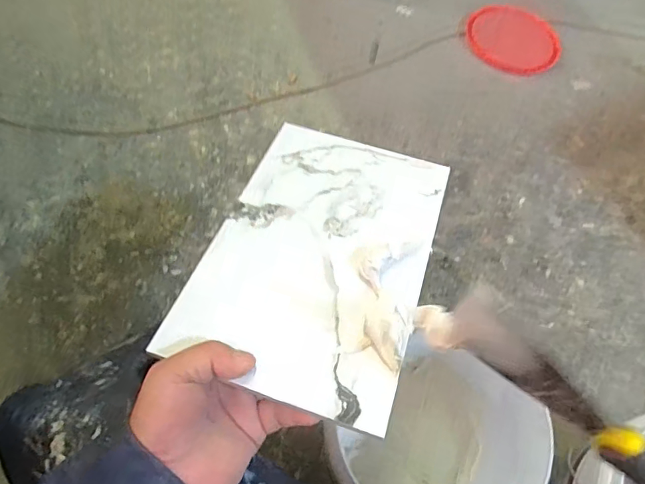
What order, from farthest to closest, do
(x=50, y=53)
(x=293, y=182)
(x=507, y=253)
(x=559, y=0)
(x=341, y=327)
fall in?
(x=559, y=0) → (x=50, y=53) → (x=507, y=253) → (x=293, y=182) → (x=341, y=327)

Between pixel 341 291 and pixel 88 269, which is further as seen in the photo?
pixel 88 269

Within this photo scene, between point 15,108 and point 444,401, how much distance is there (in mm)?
1073

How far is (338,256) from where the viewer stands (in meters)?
0.381

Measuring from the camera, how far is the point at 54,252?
896 millimetres

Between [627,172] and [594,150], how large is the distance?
9.3 centimetres

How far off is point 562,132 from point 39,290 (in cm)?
120.8

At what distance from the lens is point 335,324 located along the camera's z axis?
34.6 cm

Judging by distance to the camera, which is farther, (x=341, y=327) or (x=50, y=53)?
(x=50, y=53)

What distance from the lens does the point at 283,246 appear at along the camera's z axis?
1.257 feet

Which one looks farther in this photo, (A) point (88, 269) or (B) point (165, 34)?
(B) point (165, 34)

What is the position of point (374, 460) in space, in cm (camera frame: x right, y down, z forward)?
(8.3, 34.7, 74.2)

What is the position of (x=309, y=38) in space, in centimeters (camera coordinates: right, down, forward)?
(-3.5, -53.0, 122.0)

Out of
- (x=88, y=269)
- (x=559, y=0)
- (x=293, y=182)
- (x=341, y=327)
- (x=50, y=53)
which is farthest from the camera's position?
(x=559, y=0)

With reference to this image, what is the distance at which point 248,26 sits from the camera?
1213mm

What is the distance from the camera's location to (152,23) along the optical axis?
1.179 meters

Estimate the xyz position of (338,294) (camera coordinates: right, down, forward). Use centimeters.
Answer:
(1.2, 4.1, 36.1)

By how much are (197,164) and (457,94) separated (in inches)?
25.93

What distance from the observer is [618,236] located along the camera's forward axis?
1.035 metres

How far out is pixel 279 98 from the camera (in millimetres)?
1130

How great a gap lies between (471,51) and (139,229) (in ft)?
3.132

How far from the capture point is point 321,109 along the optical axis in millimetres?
1125

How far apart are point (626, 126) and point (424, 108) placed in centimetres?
52.2
